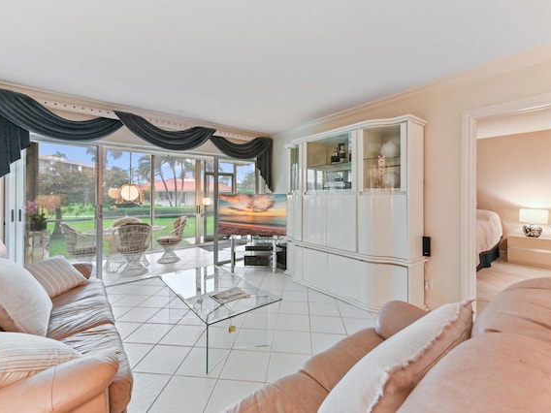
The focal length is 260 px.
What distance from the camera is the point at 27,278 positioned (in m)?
1.62

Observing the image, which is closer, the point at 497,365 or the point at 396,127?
the point at 497,365

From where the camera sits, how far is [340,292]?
3173 mm

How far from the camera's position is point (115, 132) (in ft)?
11.4

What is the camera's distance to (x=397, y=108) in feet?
10.2

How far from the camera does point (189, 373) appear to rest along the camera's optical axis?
6.01 feet

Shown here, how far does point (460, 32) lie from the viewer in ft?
6.25

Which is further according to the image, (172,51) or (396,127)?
(396,127)

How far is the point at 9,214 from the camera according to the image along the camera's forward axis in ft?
9.43

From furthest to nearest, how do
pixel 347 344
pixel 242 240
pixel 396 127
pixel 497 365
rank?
pixel 242 240, pixel 396 127, pixel 347 344, pixel 497 365

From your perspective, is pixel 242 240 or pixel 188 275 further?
pixel 242 240

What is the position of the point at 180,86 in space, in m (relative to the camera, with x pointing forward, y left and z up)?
(2.78, 1.03, 1.29)

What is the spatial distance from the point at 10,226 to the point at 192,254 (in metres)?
3.20

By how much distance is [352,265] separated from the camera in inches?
120

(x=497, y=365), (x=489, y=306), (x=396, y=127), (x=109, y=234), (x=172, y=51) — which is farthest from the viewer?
(x=109, y=234)

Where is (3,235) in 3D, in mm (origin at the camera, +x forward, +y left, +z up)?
(2799, 3018, -319)

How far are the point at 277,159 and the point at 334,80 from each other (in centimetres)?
233

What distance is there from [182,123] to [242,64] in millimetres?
1894

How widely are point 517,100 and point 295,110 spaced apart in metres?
2.25

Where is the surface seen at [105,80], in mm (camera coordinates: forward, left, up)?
(2624, 1755, 1292)

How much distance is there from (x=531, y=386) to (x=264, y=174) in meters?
4.54

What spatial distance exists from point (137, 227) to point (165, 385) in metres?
3.13

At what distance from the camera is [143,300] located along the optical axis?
3.14 m
